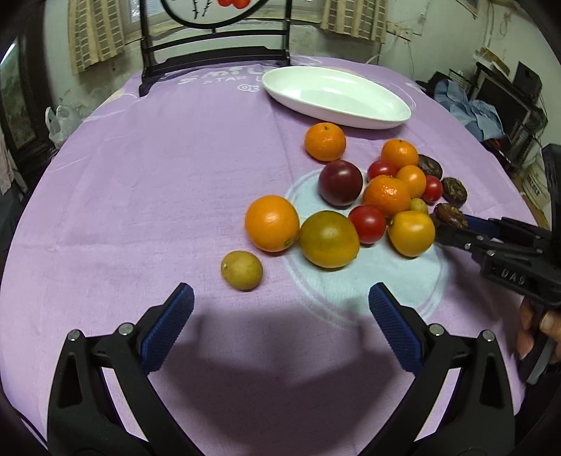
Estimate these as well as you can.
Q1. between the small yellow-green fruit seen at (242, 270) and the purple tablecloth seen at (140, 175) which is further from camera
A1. the purple tablecloth

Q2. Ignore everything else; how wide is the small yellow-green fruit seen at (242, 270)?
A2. 2.7 cm

